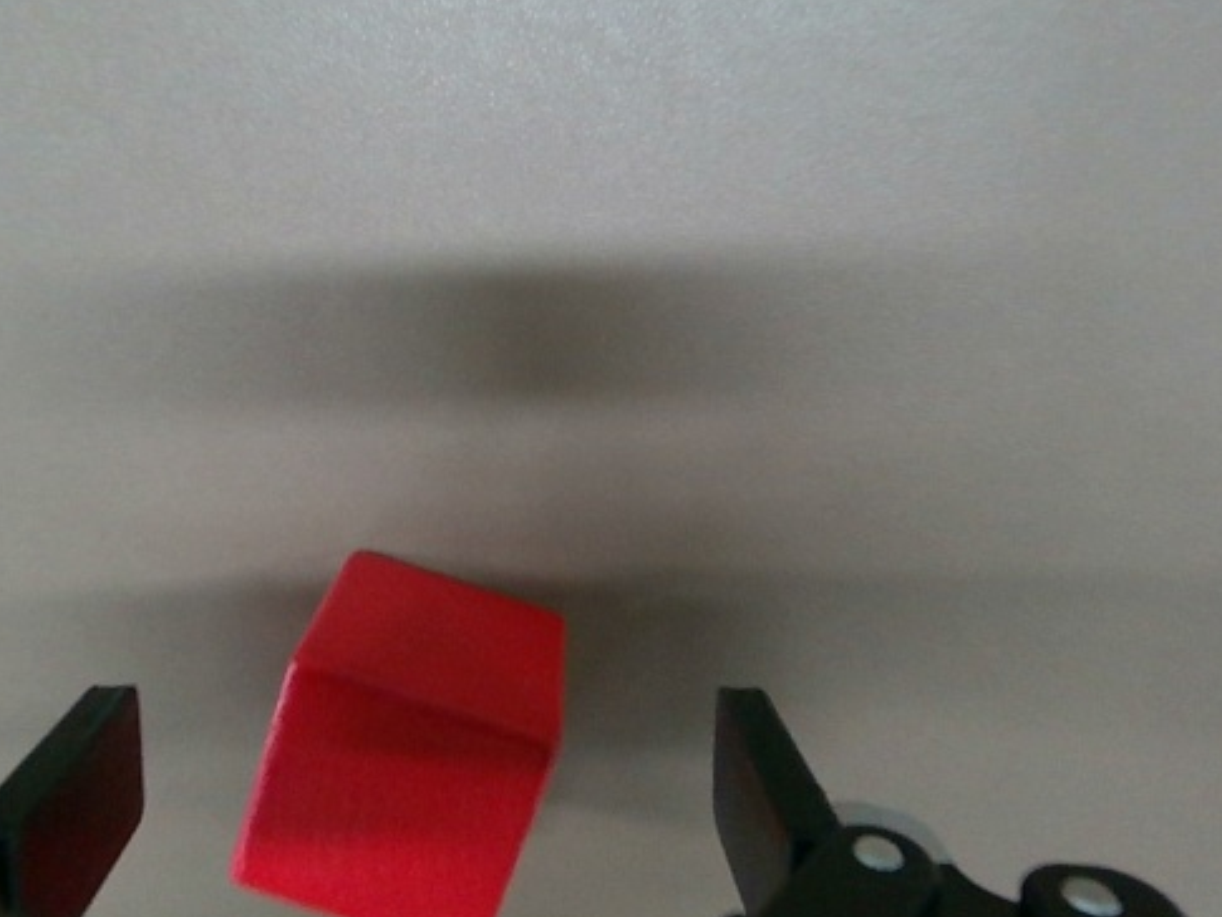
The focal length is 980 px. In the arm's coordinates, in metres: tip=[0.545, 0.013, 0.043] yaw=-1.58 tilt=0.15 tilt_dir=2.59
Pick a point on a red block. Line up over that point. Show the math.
Red block: pixel (409, 767)
Going straight down, the gripper lands at: (437, 682)
Gap right in the picture ≈ -0.004 m
Gap up in the picture ≈ -0.012 m
Picture right, in the arm's axes = (cos(yaw), sin(yaw)) = (cos(-1.58), sin(-1.58)) = (-0.009, -1.000)
Picture up, in the arm's axes = (-sin(yaw), cos(yaw)) = (1.000, -0.009)
Move = gap right × picture right + gap up × picture up = -0.004 × (-0.009, -1.000) + (-0.012) × (1.000, -0.009) = (-0.012, 0.004) m
Target = tip + move = (0.545, 0.013) + (-0.012, 0.004) = (0.533, 0.017) m
Distance to move = √((-0.012)² + 0.004²) = 0.013 m
Lined up already (within 0.02 m)? 0.013 < 0.02, so yes
